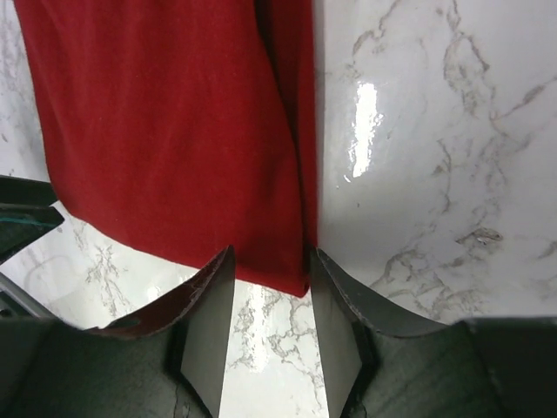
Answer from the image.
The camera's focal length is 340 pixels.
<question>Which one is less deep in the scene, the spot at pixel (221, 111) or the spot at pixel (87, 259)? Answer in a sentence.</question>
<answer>The nearer to the camera, of the spot at pixel (221, 111) and the spot at pixel (87, 259), is the spot at pixel (221, 111).</answer>
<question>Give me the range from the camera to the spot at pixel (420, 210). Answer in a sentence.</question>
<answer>As far as I can tell, the spot at pixel (420, 210) is 12.0 centimetres from the camera.</answer>
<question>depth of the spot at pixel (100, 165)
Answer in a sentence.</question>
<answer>Looking through the camera, the spot at pixel (100, 165) is about 20.8 centimetres away.</answer>
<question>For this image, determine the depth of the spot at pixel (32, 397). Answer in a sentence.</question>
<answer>In camera coordinates, the spot at pixel (32, 397) has a depth of 3.1 centimetres.</answer>
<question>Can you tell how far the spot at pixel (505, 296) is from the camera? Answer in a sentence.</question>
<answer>The distance between the lens and the spot at pixel (505, 296) is 11.2 centimetres.</answer>
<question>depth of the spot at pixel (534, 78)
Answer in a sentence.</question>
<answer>The spot at pixel (534, 78) lies at roughly 9.1 centimetres from the camera.</answer>
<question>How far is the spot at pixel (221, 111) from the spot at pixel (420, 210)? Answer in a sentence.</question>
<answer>The straight-line distance between the spot at pixel (221, 111) and the spot at pixel (420, 210) is 8.6 centimetres.</answer>
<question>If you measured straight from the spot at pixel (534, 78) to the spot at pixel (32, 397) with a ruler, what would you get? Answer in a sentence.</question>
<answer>The straight-line distance between the spot at pixel (534, 78) and the spot at pixel (32, 397) is 12.2 centimetres.</answer>
